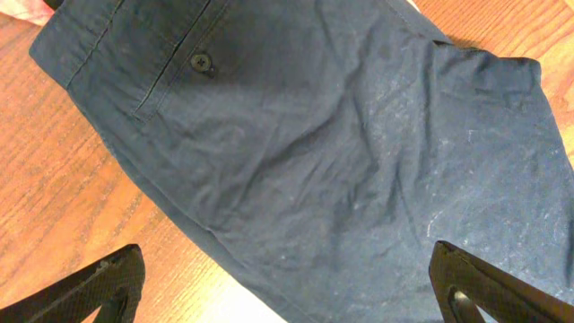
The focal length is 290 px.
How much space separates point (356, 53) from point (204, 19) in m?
0.125

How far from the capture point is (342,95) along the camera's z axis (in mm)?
244

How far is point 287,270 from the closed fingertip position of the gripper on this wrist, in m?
0.171

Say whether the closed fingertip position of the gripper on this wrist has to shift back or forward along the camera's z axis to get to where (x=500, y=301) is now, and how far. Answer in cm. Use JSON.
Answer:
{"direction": "back", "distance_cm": 2.9}

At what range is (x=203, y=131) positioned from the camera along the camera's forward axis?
0.800 feet

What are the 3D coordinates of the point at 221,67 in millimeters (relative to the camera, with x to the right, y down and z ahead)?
(-51, -75, 237)

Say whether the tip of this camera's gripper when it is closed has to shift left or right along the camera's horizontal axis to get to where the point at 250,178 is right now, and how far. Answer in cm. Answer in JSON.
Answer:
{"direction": "left", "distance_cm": 2.8}

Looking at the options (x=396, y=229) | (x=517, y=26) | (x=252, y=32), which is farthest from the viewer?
(x=517, y=26)

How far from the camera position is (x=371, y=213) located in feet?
0.826

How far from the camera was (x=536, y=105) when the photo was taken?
25.7 centimetres

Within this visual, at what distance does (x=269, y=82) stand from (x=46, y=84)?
0.639 feet

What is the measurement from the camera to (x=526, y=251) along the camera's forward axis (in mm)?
259

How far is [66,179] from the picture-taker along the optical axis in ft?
0.823

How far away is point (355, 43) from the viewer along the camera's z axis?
0.239 meters

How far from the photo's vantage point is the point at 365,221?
0.252 meters

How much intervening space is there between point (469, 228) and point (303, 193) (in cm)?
15.1

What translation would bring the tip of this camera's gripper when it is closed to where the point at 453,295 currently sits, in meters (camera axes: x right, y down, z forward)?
(0.049, 0.005, -0.011)

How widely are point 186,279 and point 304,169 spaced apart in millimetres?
144

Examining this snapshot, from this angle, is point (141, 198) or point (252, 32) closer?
point (252, 32)

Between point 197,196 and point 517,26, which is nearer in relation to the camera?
point 197,196

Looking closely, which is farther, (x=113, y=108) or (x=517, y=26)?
(x=517, y=26)

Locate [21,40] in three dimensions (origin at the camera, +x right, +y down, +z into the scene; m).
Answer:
(-0.226, -0.103, 0.249)

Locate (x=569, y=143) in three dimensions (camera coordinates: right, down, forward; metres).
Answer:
(0.284, -0.017, 0.287)

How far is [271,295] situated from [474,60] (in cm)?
27.3

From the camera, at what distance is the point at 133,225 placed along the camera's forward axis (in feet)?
0.836

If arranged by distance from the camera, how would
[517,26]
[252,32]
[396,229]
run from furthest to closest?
[517,26] > [396,229] > [252,32]

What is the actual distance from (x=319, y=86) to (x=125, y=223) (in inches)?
8.13
